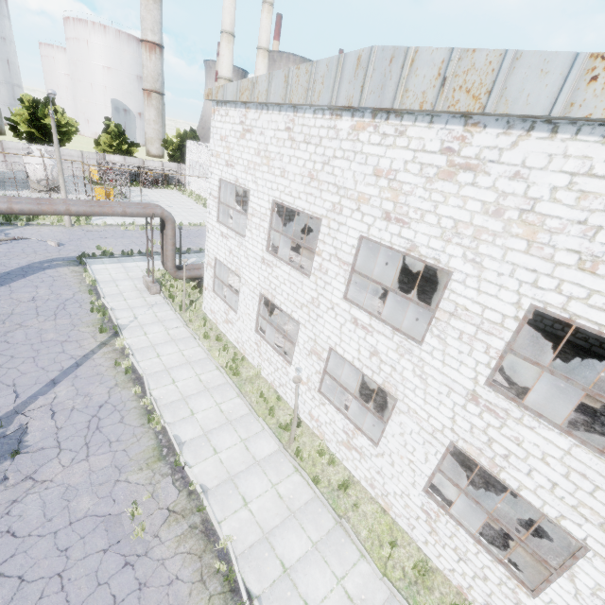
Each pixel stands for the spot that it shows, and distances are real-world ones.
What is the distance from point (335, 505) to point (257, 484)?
8.39 feet

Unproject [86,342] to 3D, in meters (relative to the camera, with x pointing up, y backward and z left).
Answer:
(-1.88, -14.16, 10.11)

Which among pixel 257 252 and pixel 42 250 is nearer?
pixel 257 252

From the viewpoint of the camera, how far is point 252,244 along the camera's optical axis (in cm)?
1322

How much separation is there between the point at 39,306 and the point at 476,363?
2001cm

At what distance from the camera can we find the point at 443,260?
23.4ft

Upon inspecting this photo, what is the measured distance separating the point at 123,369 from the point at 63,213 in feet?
27.0

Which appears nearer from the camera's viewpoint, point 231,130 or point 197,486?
point 197,486

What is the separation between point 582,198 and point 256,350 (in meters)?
12.3

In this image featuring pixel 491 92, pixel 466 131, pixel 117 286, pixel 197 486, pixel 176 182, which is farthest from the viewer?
pixel 176 182

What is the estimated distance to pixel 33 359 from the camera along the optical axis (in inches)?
498

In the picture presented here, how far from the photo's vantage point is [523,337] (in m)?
12.3

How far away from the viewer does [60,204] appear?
569 inches

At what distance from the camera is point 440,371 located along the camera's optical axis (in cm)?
764

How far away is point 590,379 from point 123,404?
16.7 m

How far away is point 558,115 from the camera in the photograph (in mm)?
5039

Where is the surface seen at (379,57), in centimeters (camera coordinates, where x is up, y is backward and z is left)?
(585, -721, -184)

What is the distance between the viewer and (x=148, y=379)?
12852mm

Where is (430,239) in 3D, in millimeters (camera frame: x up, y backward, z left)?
(1514, -7285, -3085)

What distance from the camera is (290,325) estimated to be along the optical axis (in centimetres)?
1817

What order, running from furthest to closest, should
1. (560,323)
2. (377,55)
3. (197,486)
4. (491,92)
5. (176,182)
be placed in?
(176,182)
(560,323)
(197,486)
(377,55)
(491,92)

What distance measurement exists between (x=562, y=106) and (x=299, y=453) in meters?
11.4
